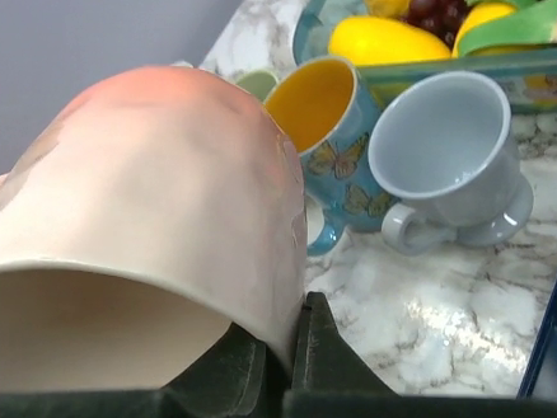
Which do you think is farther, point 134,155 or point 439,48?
point 439,48

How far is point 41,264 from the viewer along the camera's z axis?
3.63 inches

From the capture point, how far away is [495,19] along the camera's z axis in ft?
1.073

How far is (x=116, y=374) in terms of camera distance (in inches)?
5.94

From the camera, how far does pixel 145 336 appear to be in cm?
15.9

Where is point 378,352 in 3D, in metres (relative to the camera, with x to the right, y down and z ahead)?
(0.072, 0.103, 0.349)

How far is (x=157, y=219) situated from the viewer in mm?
104

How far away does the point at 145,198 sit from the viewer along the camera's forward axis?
4.21 inches

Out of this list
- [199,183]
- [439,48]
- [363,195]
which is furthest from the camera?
[439,48]

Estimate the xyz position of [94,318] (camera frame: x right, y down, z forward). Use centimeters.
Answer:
(-5.7, 3.4, 15.6)

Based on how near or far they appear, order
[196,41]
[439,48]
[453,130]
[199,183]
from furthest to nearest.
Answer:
[196,41] > [439,48] > [453,130] > [199,183]

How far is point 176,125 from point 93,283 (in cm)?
6.4

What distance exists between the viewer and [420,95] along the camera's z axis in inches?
12.42

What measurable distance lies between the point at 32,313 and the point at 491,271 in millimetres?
281

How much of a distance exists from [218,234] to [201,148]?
2.6cm

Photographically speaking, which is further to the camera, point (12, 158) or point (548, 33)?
point (12, 158)

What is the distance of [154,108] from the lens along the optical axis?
131 mm

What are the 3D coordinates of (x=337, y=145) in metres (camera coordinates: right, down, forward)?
(0.038, -0.040, 0.317)

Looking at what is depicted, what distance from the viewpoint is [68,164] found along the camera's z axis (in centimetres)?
11.4

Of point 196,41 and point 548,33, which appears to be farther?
point 196,41

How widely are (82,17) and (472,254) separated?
556 mm

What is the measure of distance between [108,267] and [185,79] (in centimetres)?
7.2
